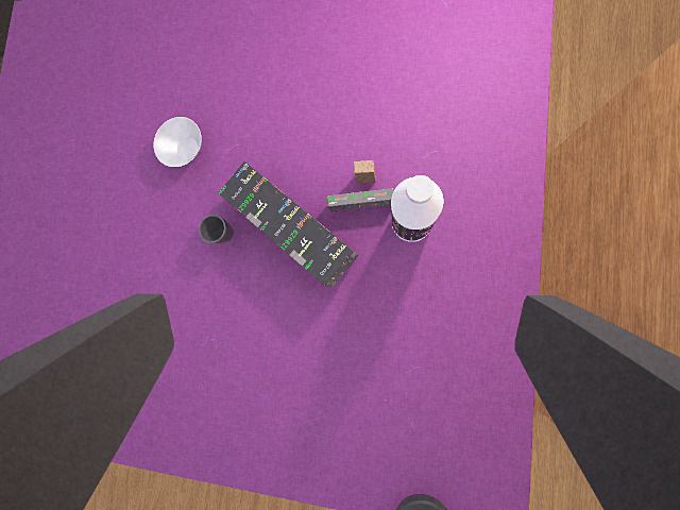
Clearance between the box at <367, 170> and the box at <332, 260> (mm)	96 mm
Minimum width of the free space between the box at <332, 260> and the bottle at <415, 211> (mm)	73 mm
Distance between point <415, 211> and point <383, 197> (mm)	146 mm
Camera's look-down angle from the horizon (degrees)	79 degrees
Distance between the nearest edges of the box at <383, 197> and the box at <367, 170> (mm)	25 mm
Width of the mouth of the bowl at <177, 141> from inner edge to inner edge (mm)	92 mm
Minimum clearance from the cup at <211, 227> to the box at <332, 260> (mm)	30 mm
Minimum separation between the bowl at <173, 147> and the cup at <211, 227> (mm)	111 mm
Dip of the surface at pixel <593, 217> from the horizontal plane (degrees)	90 degrees
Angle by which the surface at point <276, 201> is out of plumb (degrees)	90 degrees
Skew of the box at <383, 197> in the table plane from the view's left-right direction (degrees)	4 degrees
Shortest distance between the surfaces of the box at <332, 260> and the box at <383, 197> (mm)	29 mm
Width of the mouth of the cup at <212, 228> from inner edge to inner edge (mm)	44 mm
